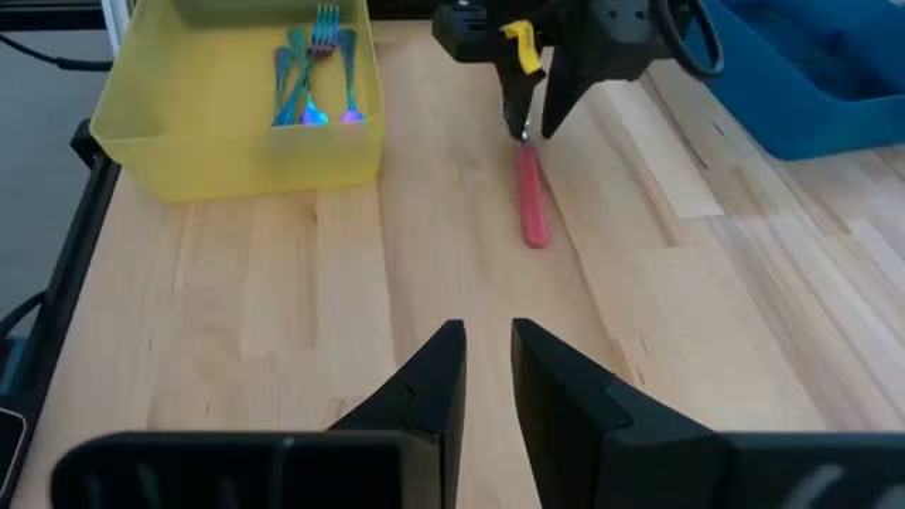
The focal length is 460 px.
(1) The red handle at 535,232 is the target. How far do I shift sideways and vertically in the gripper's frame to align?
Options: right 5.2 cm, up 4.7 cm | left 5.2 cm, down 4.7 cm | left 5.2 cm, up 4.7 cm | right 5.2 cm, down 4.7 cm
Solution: right 5.2 cm, down 4.7 cm
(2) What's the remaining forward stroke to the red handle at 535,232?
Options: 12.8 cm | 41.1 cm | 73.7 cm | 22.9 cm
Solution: 22.9 cm
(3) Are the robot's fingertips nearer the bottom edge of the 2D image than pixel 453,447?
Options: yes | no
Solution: no
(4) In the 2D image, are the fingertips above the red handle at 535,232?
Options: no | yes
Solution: no
